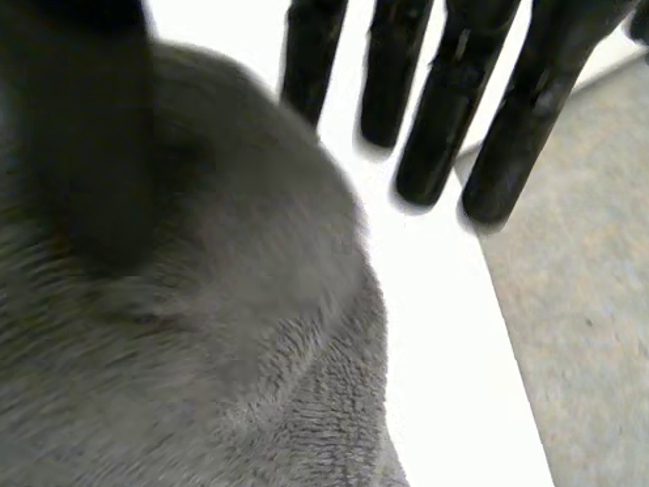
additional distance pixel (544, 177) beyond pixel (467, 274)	4.8 inches
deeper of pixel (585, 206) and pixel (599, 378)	pixel (585, 206)
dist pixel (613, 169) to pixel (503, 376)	13.4 inches
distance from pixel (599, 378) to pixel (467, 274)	7.6 inches
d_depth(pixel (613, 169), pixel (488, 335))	3.8 inches
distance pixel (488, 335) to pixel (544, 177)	11.7 inches
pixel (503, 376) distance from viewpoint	23.6 inches
